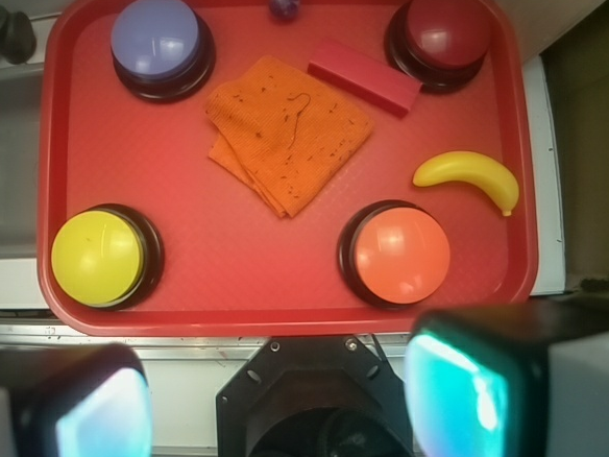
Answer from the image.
More than 40 cm between the camera and the dark red dome button @ [446, 33]? Return JSON.
Answer:
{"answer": false}
Let me check the distance from the spot at [92, 318] to the spot at [455, 191]. Measure in centimetres. Return JSON.
Answer:
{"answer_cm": 32.2}
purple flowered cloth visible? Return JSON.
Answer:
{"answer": false}
